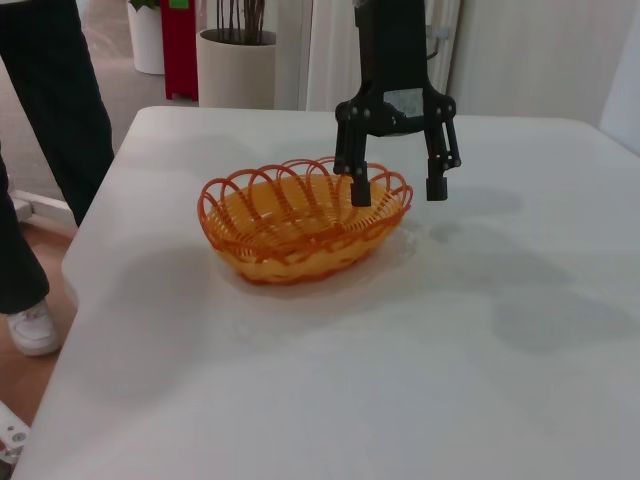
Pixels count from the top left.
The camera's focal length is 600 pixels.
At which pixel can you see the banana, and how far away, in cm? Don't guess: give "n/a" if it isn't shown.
n/a
I'd like to know which is nearer the camera: the plant pot at pixel (240, 65) or pixel (148, 303). Don't guess: give "n/a" if it isn't shown.
pixel (148, 303)
Need depth of pixel (256, 203) from the camera. Roughly is fine.
51 centimeters
Which of the two, the basket at pixel (291, 225) or pixel (300, 74), is further from the camera? Don't guess: give "n/a" if it isn't shown.
pixel (300, 74)
